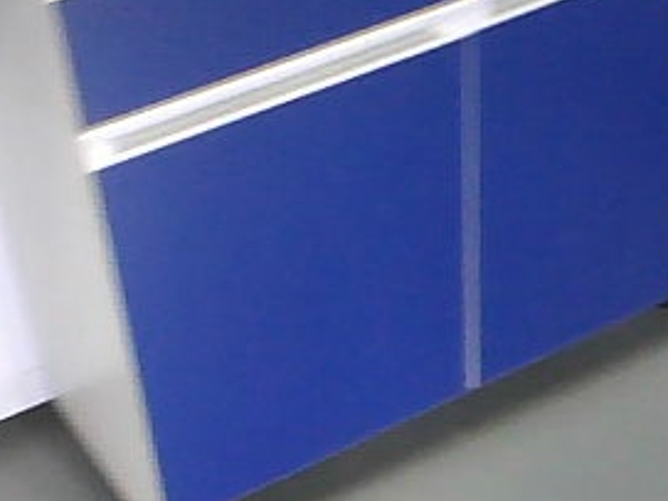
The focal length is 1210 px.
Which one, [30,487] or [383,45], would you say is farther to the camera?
[30,487]

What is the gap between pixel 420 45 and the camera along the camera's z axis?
108.3cm

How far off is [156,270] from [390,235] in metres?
0.247

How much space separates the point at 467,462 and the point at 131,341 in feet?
1.475

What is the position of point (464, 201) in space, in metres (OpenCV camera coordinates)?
(0.125, -0.046, 1.199)

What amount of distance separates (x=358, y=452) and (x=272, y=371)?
234mm

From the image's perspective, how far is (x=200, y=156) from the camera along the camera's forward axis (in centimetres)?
100.2

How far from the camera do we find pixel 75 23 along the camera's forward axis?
0.894 metres

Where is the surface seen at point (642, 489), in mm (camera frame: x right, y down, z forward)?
(312, 246, 1279)

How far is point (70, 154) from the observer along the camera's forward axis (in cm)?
96.3

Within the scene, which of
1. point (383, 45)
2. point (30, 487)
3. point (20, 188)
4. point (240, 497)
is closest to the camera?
point (383, 45)

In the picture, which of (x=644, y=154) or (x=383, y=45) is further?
(x=644, y=154)

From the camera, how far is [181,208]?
1.015 m

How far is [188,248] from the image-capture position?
3.403 feet

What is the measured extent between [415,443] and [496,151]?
1.165 feet

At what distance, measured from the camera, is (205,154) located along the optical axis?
1.004m

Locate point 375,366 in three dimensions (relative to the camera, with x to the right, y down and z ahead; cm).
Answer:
(4.3, 11.8, 123.6)

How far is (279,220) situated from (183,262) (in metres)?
0.098

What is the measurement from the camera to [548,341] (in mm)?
1381

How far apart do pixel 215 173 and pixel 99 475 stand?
1.509 ft

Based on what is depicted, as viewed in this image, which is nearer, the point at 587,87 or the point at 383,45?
the point at 383,45

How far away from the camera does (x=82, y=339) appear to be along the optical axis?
1166 mm

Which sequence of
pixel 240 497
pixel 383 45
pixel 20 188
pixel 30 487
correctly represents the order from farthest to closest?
pixel 30 487
pixel 240 497
pixel 20 188
pixel 383 45
